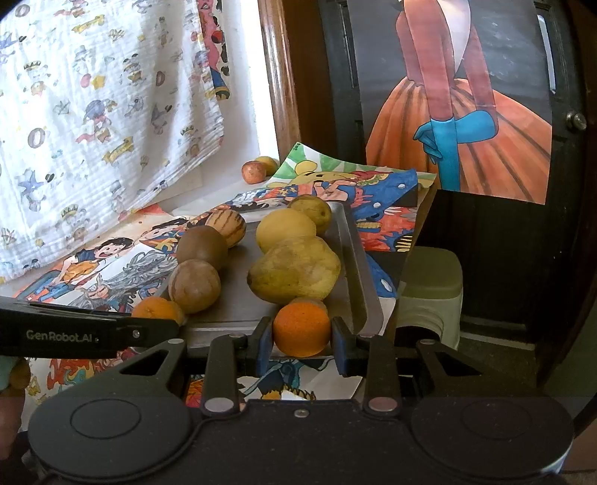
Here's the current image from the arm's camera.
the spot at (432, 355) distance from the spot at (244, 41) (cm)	86.3
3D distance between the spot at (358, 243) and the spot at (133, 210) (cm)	43.8
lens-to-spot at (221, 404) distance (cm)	5.5
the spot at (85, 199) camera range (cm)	37.3
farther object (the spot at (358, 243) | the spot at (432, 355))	spot at (358, 243)
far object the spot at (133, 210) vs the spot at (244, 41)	spot at (244, 41)
